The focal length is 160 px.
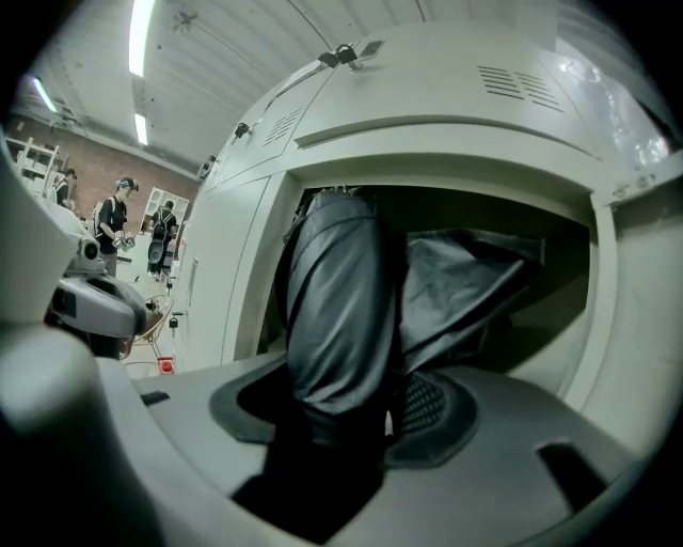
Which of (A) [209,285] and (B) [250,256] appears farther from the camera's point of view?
(A) [209,285]

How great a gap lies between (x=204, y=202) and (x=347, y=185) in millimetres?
483

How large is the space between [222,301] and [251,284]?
0.067 m

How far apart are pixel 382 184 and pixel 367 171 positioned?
0.60 inches

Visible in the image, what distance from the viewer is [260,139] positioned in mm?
223

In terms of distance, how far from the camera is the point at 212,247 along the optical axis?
0.740ft

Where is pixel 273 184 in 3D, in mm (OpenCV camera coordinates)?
(-73, -93, 153)

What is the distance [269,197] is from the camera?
0.151 m

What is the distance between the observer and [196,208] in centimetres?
42.6

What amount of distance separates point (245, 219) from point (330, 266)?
0.505ft

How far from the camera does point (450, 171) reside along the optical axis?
80mm

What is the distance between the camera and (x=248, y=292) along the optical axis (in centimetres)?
14.7

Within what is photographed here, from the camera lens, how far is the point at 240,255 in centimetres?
16.2

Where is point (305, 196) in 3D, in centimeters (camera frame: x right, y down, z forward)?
(-3.9, -8.1, 16.2)

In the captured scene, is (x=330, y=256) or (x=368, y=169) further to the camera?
(x=368, y=169)

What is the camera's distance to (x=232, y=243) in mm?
181

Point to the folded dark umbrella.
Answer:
(336, 311)

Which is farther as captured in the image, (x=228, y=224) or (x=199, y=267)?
(x=199, y=267)
